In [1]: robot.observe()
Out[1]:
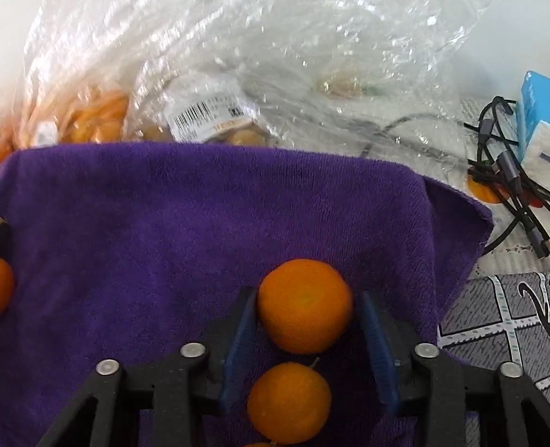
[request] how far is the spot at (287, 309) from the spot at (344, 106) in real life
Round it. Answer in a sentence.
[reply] Measured in 3D, the distance from the spot at (344, 106) to the spot at (287, 309) is 16 cm.
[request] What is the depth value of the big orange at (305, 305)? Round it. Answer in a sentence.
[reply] The big orange at (305, 305) is at a depth of 10 cm.
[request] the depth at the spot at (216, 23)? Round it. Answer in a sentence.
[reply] From the viewpoint of this photo, the spot at (216, 23) is 18 cm away.
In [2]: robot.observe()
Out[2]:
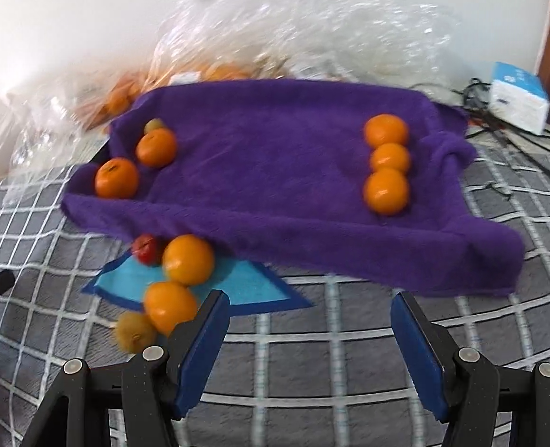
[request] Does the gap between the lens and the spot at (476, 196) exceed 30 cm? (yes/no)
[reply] no
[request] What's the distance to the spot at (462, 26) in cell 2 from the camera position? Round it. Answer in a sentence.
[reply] The distance from the camera to the spot at (462, 26) in cell 2 comes out to 32 cm.
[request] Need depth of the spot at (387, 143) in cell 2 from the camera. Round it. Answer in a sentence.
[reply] The z-distance from the camera to the spot at (387, 143) in cell 2 is 23 cm.
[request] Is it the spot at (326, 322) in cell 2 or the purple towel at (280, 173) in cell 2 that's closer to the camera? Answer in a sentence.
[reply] The nearer to the camera, of the spot at (326, 322) in cell 2 and the purple towel at (280, 173) in cell 2, is the spot at (326, 322) in cell 2.
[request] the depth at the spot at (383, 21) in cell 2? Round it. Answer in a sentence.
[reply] Along the camera's viewing axis, the spot at (383, 21) in cell 2 is 29 cm out.
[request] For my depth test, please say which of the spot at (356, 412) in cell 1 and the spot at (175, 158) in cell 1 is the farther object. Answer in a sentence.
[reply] Between the spot at (175, 158) in cell 1 and the spot at (356, 412) in cell 1, the one that lies farther from the camera is the spot at (175, 158) in cell 1.
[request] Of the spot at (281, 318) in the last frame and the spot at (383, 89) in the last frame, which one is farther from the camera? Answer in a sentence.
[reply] Depth comparison of the spot at (383, 89) in the last frame and the spot at (281, 318) in the last frame: the farther is the spot at (383, 89) in the last frame.
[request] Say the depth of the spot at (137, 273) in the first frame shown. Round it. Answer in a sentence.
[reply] The distance between the lens and the spot at (137, 273) in the first frame shown is 15 cm.
